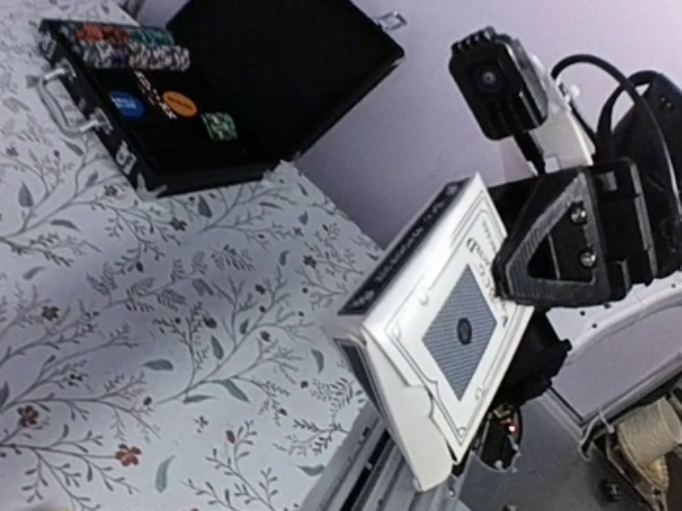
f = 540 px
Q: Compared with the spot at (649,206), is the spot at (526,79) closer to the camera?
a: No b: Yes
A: b
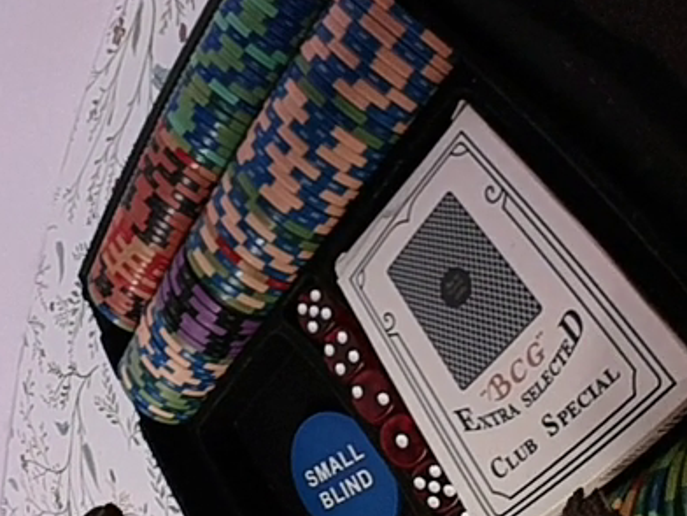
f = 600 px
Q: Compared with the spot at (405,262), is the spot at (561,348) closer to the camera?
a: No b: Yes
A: b
